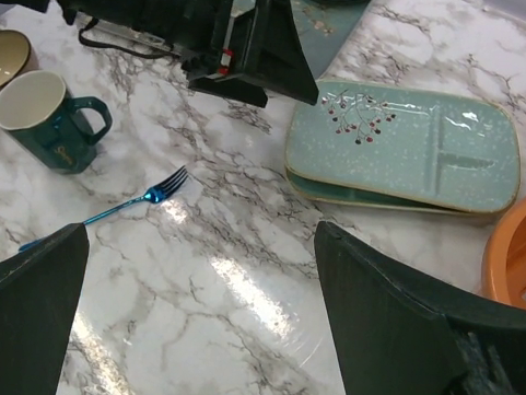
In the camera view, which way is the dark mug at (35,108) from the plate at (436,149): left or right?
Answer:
Left.
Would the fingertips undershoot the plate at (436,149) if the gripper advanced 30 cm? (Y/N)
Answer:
N.
